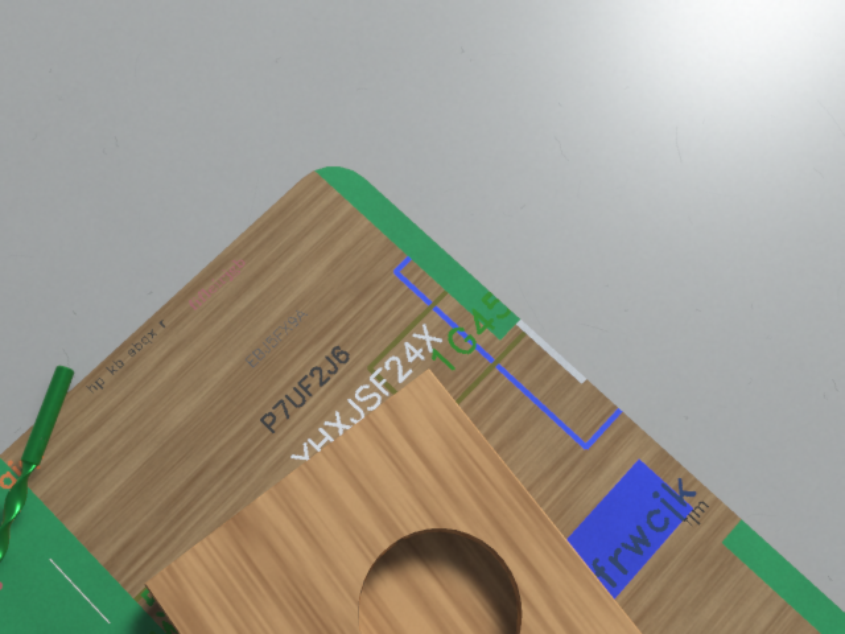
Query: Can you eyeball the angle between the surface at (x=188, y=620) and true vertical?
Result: 90 deg.
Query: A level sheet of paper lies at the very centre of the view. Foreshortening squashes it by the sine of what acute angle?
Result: 73 deg.
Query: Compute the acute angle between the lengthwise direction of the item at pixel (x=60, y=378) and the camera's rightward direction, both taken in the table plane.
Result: 75 deg.
